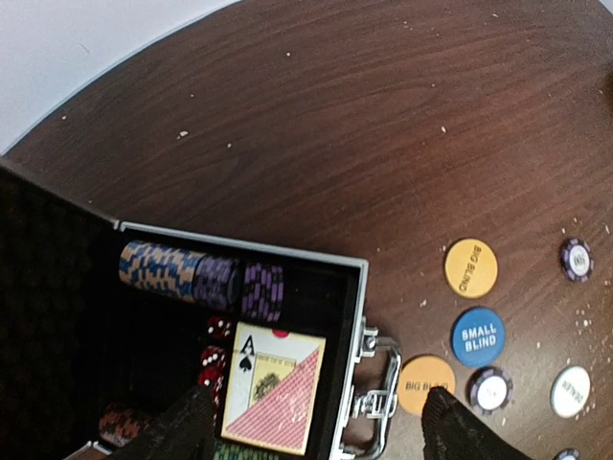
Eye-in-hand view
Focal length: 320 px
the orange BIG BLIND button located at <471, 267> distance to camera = 0.242 meters
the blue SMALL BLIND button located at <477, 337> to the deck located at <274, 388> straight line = 0.162 meters
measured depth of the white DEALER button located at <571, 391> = 0.208 meters
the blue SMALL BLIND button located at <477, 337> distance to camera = 0.229 meters
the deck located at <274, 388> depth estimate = 0.211 meters
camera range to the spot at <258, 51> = 0.311 meters
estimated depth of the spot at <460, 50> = 0.294 meters
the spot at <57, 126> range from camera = 0.321 meters
